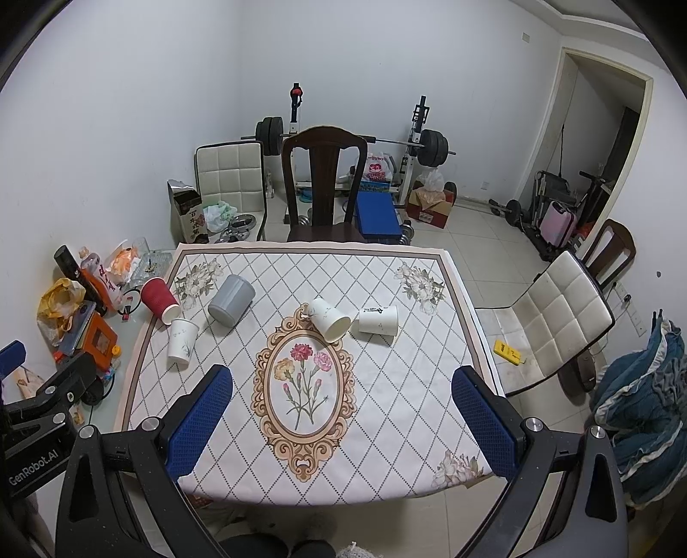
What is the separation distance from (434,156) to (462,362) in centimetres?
179.1

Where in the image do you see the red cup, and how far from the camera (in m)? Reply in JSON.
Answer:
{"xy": [159, 299], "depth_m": 0.546}

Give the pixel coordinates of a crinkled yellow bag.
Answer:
[60, 296]

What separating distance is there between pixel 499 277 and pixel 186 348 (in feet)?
7.08

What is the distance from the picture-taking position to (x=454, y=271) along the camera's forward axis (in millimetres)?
794

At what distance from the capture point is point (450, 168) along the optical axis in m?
2.35

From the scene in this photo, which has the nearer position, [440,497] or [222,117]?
[440,497]

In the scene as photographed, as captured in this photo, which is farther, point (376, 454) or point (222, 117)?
point (222, 117)

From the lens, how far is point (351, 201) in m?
1.37

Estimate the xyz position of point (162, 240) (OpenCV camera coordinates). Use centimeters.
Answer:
(-83.4, -24.1, 101.9)

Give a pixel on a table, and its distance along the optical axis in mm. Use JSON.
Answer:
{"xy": [386, 429], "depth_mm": 473}

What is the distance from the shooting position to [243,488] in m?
0.37

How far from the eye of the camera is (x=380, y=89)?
1.74 metres

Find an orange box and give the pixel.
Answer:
[99,338]

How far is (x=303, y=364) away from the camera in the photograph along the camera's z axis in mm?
556

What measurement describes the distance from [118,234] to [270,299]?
66.4 cm

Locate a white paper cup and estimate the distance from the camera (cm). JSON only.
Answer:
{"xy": [182, 338], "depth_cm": 50.1}

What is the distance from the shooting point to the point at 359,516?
803 millimetres

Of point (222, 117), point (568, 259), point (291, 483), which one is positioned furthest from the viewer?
point (222, 117)

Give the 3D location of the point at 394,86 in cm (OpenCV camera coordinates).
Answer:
(45.1, -174.6, 171.7)

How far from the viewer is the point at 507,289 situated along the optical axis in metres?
1.81

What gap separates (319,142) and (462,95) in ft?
5.65

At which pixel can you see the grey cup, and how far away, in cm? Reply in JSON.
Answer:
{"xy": [232, 299], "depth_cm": 56.5}
